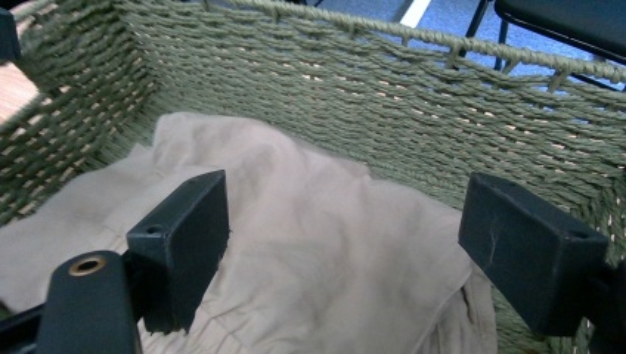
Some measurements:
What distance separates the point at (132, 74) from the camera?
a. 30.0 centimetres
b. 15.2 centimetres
a
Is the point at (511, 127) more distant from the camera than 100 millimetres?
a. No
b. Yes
b
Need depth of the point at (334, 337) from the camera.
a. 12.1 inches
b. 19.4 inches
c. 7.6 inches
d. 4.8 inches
c
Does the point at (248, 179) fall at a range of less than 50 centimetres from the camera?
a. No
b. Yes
b
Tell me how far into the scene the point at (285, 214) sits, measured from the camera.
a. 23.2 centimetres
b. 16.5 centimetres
a
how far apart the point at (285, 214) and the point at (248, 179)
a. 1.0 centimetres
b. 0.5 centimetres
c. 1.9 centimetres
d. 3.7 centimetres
d
